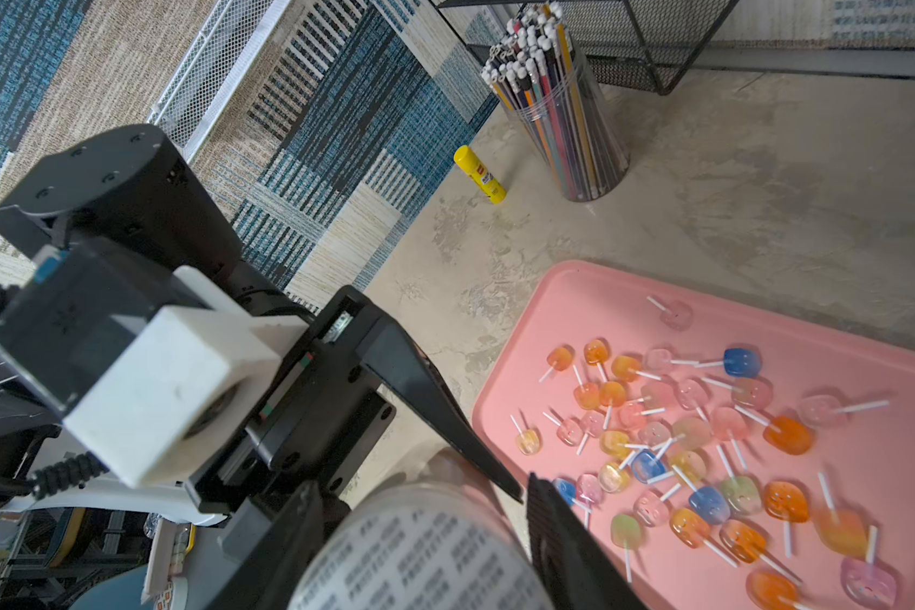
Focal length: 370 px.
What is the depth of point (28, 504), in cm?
33.2
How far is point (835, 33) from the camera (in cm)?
33.5
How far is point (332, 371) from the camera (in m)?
0.149
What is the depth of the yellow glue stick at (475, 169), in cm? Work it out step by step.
True span ≈ 9.9 cm
Edges: (457, 149), (503, 199)
Span in pixels = sqrt((503 - 457)^2 + (199 - 149)^2) = 68 px
Distance from the camera = focal length * true span / span in pixels = 370 * 9.9 / 68 = 53.9 cm
